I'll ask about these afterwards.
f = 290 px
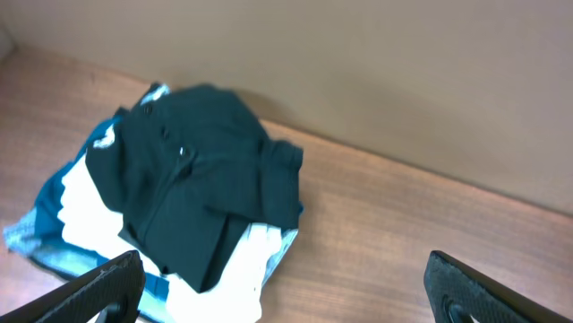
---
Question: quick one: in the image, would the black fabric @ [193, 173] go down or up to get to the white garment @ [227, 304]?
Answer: Down

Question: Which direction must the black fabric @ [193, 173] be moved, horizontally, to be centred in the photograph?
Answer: Right

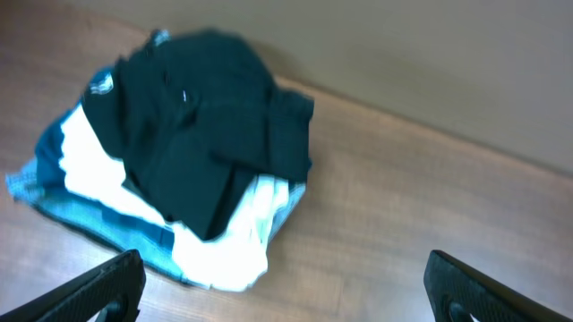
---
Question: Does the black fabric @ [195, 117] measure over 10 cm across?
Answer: Yes

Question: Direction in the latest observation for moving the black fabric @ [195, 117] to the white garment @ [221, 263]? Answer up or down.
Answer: Down

